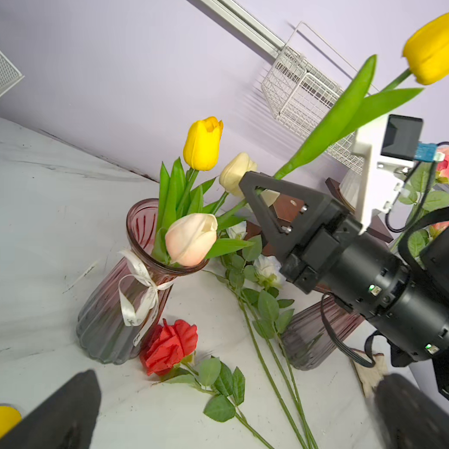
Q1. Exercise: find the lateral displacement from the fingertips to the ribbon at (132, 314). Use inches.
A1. left by 3.7 in

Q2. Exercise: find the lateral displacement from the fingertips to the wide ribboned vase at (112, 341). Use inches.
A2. left by 6.4 in

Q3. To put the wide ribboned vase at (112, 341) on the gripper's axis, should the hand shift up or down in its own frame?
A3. down

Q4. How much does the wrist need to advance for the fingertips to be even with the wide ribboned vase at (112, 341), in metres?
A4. about 0.202 m

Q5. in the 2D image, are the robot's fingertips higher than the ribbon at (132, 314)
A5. no

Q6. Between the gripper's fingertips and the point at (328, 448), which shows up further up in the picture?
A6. the gripper's fingertips

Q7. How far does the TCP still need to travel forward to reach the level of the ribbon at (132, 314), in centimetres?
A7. about 12.8 cm

